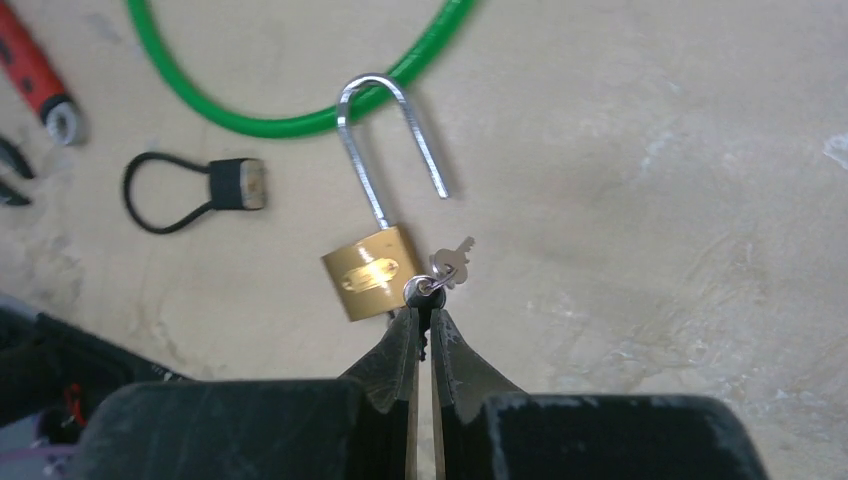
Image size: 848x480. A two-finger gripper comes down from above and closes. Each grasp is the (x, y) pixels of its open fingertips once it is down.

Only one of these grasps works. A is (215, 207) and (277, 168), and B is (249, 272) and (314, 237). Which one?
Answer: A

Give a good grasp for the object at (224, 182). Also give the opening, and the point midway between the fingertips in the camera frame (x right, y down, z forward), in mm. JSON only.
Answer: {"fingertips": [[234, 135], [253, 234]], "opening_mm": 67, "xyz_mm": [-126, -40, 289]}

